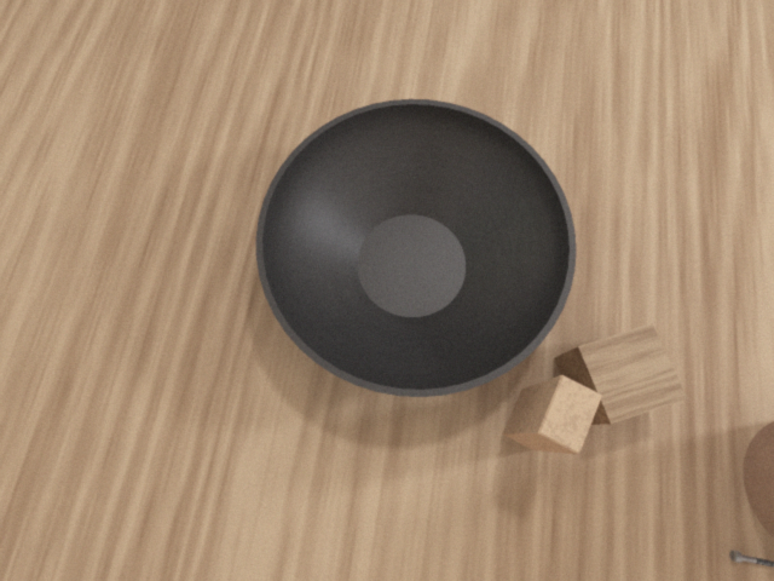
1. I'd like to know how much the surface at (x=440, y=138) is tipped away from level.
50°
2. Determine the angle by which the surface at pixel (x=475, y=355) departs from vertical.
43°
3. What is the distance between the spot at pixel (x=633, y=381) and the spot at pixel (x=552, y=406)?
61 mm
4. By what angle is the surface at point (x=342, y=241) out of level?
34°
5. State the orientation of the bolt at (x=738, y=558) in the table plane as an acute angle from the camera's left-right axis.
11°
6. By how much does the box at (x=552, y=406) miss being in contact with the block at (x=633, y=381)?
11 mm
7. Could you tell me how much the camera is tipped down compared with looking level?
73°
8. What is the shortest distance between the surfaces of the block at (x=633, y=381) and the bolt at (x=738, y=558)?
80 mm
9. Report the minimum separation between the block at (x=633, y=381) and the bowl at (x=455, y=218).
19 mm
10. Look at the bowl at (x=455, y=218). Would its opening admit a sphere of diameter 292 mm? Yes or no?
no
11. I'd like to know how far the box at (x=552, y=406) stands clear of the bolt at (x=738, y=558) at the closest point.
109 mm
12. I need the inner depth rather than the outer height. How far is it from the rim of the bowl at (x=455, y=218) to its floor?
46 mm
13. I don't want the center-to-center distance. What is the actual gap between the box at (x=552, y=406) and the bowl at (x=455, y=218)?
14 mm
